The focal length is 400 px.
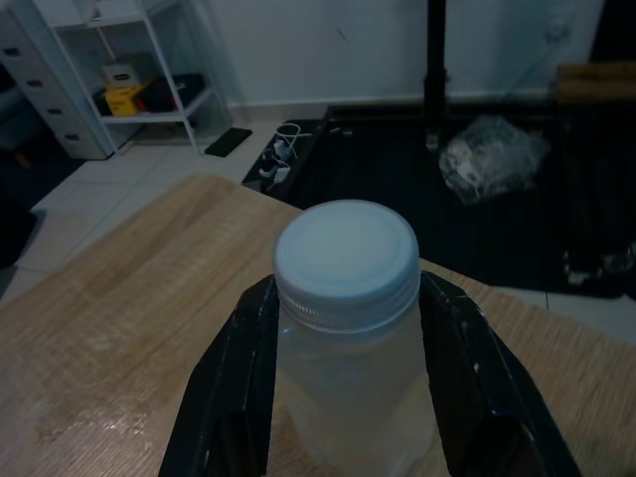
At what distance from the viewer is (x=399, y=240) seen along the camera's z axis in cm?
9.4

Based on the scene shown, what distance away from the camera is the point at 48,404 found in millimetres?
252

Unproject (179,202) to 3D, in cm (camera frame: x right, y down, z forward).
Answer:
(-13.5, -3.6, 38.4)

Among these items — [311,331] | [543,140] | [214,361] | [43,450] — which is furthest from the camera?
[543,140]

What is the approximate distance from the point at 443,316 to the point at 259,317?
0.039 meters

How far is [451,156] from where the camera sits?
4.256 ft

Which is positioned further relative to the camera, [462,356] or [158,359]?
[158,359]

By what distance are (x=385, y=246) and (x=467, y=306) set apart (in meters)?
0.022

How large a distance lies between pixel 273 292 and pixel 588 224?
1.050 m

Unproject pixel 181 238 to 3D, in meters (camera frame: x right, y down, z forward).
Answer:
(-0.120, -0.001, 0.345)

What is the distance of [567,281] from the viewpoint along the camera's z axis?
0.971 meters

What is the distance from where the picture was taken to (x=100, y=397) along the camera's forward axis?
24.7 centimetres

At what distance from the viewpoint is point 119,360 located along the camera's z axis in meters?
0.266

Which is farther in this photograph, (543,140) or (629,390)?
(543,140)

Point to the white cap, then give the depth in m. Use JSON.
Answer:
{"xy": [345, 252], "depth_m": 0.094}

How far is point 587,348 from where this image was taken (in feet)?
0.671

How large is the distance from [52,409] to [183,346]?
8.9cm

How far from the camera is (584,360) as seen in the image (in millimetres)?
201
